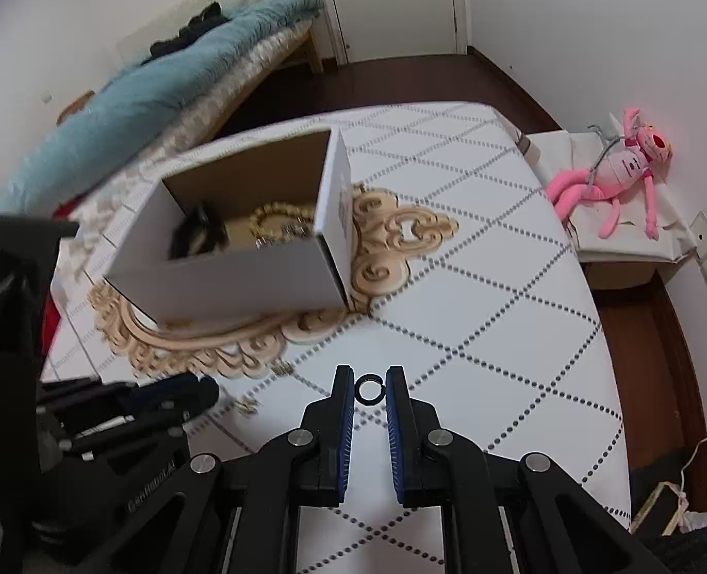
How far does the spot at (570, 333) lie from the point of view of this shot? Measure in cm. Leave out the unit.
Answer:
16.7
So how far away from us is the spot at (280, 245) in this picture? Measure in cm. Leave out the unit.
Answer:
16.3
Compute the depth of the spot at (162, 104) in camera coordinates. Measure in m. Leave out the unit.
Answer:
0.483
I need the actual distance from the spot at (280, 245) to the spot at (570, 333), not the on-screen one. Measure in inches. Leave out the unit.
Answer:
7.2
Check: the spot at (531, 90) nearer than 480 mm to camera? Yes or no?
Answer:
No.
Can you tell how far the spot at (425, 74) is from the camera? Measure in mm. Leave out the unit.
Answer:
1520
